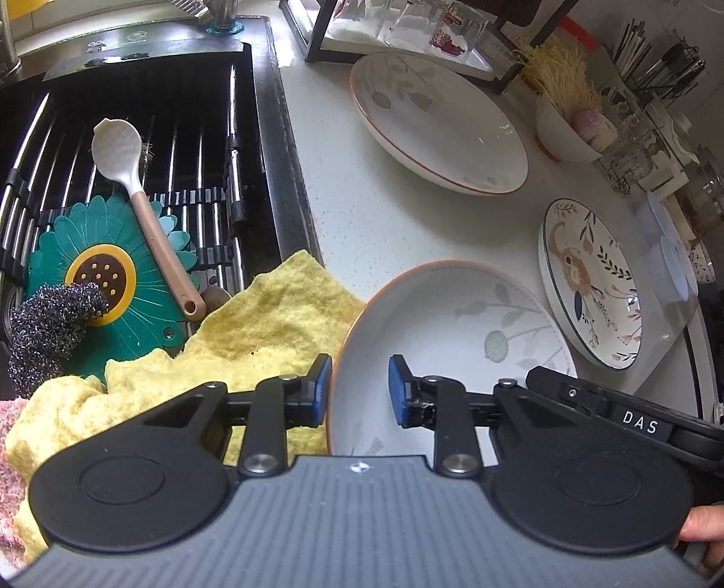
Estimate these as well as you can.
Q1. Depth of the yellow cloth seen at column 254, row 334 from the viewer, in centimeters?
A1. 19.6 centimeters

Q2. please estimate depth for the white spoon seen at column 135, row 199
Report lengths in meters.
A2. 0.233 meters

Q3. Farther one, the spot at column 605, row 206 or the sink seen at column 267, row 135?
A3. The spot at column 605, row 206

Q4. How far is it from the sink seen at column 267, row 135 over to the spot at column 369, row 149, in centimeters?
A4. 8.4 centimeters

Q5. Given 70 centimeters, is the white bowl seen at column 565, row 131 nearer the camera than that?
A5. Yes

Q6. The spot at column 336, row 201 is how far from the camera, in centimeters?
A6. 23.2 centimeters

